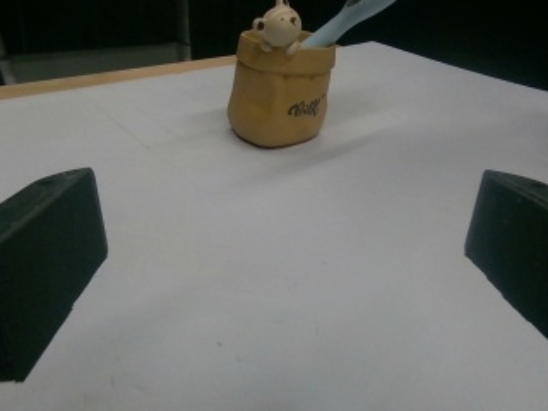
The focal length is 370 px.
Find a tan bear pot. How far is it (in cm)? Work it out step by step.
Position in the image: (278, 100)
Opposite edges: (232, 85), (325, 101)
Apparent size = sqrt((325 - 232)^2 + (101 - 85)^2) = 94 px
True size: about 7.5 cm
Depth = focal length * true size / apparent size = 370 * 7.5 / 94 = 29.5 cm
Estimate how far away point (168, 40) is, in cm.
172.2
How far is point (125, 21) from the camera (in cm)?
158.5
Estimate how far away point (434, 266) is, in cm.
20.6
